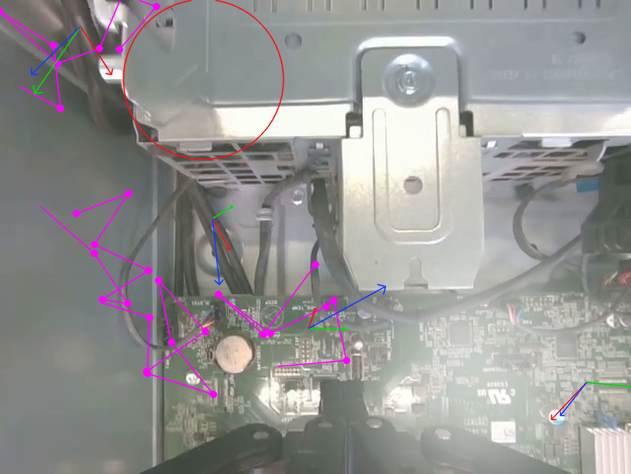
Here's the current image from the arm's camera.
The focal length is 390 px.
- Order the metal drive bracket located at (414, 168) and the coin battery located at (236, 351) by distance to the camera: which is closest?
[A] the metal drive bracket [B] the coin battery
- A
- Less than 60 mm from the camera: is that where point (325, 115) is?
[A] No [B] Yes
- A
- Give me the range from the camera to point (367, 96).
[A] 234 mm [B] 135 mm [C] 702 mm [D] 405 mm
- B
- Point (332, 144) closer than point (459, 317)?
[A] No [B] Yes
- B
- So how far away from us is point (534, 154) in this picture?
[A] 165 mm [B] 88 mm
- A
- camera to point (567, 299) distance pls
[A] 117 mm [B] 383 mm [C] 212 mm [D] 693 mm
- C
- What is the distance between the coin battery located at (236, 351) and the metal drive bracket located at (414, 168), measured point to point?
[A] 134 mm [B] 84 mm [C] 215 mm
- A
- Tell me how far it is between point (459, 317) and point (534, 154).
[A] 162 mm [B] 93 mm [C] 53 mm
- B
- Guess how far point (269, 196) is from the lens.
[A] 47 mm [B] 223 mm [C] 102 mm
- B
